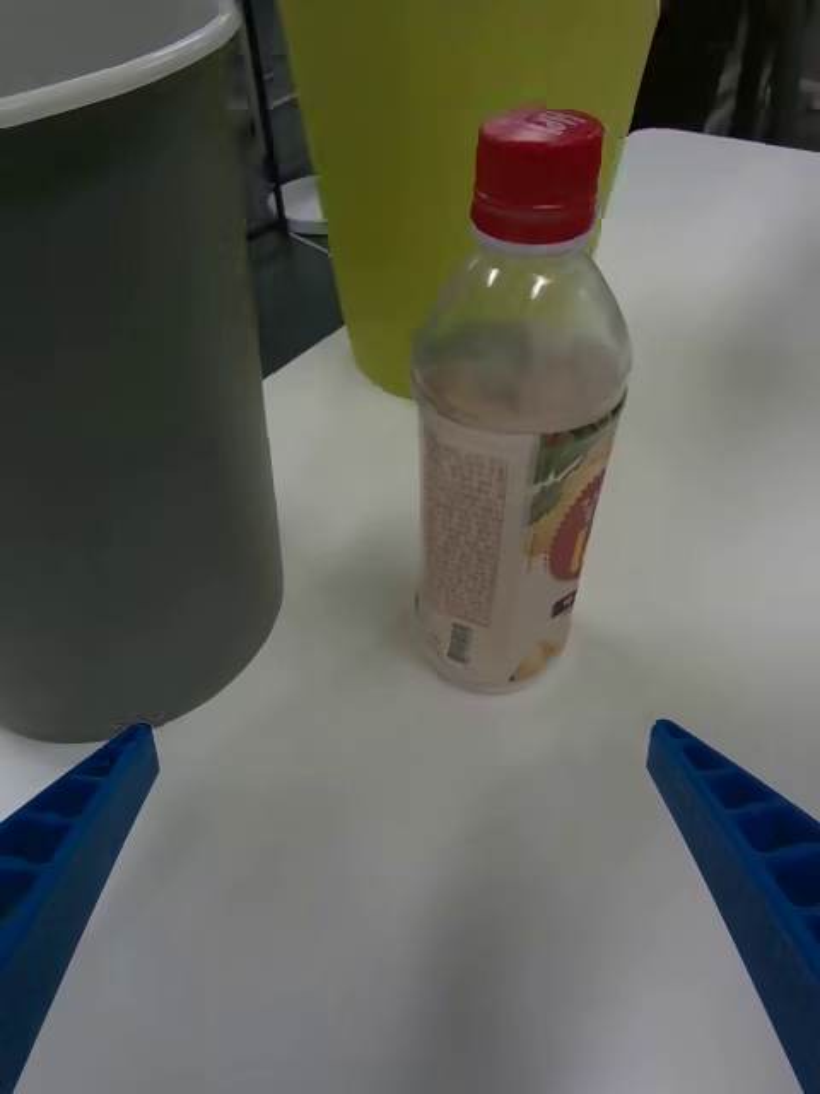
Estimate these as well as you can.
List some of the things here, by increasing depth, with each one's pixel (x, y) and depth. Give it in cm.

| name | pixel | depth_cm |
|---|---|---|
| plastic bottle with red cap | [521, 361] | 18.1 |
| dark gray bin | [140, 552] | 22.2 |
| yellow-green bin | [395, 96] | 30.4 |

